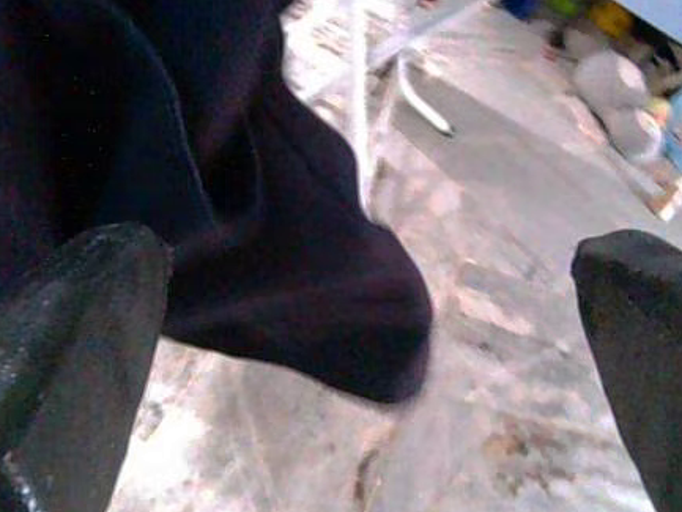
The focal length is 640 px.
the depth at pixel (x=597, y=298)? (in centimeters) Round it.
9 centimeters

please estimate depth for pixel (x=530, y=361)
(in centimeters) Round it.
122 centimeters

Which one is more in the foreground, pixel (x=534, y=385) or pixel (x=263, y=399)?
pixel (x=263, y=399)

Which sits in front relative to the camera, pixel (x=145, y=359) or pixel (x=520, y=506)?
pixel (x=145, y=359)

